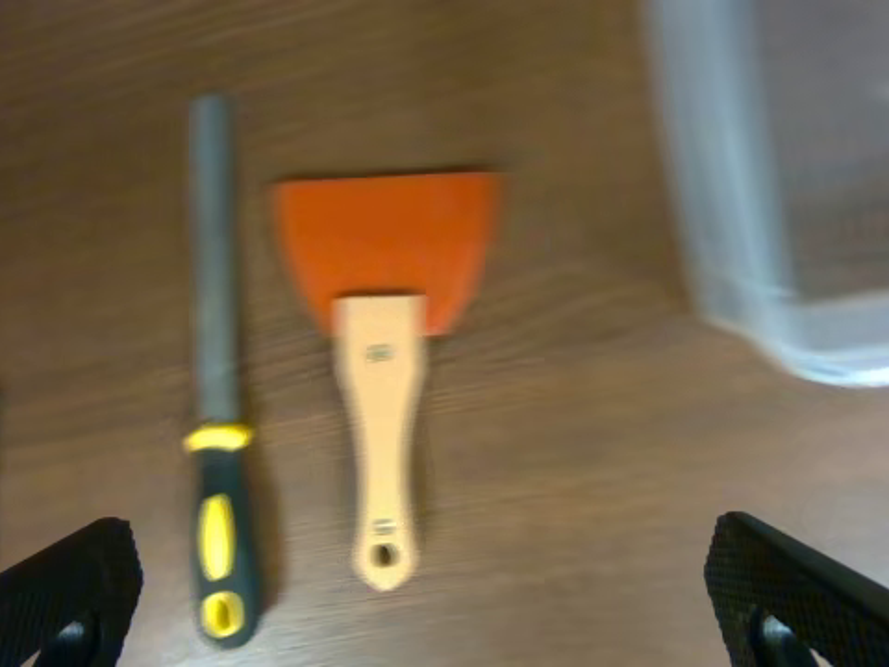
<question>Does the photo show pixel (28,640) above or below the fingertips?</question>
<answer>below</answer>
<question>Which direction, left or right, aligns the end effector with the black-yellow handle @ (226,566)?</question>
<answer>left</answer>
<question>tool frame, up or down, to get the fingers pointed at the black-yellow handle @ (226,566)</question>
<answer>down</answer>
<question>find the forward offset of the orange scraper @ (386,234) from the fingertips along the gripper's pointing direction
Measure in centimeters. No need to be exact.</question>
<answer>19 cm</answer>
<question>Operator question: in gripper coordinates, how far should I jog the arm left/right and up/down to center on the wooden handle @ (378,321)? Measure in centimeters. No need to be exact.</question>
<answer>left 2 cm; down 4 cm</answer>
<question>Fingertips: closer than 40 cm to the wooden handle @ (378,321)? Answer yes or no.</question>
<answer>yes</answer>
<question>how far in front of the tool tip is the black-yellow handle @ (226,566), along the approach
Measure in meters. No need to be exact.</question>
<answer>0.12 m</answer>
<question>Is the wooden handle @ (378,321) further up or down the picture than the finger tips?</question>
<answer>up</answer>
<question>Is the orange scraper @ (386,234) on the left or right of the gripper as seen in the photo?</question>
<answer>left</answer>
